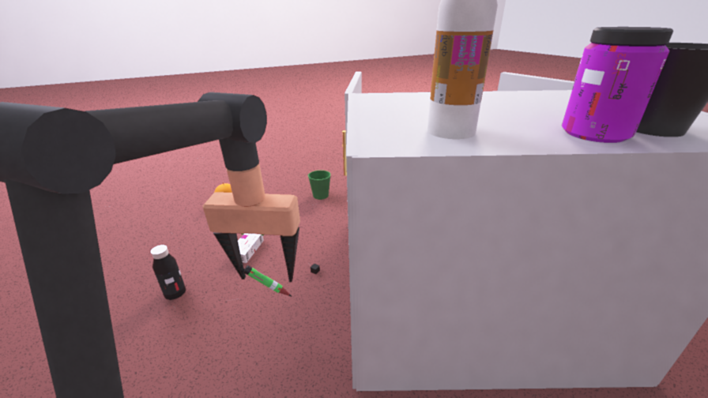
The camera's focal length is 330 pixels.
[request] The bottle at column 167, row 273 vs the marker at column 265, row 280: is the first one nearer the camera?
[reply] nope
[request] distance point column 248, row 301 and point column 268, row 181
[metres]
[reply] 0.604 metres
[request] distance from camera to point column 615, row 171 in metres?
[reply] Close to 0.363 metres.
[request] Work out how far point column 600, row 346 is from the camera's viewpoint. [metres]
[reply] It's roughly 0.507 metres from the lens.
